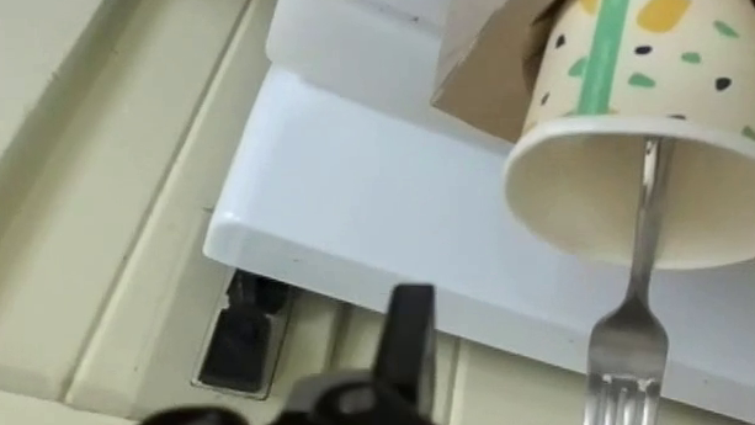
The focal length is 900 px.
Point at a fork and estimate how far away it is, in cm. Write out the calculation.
Position in the image: (628, 340)
Opposite edges: (595, 324), (664, 329)
Size in pixels = sqrt((664 - 595)**2 + (329 - 324)**2) = 69 px
Real size ~ 2.2 cm
Distance from the camera = focal length * real size / size in pixels = 900 * 2.2 / 69 = 28.7 cm
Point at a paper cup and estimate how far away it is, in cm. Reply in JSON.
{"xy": [666, 57], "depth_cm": 24.4}
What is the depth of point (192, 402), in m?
0.394
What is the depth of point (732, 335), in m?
0.442
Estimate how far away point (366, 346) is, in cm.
43.3
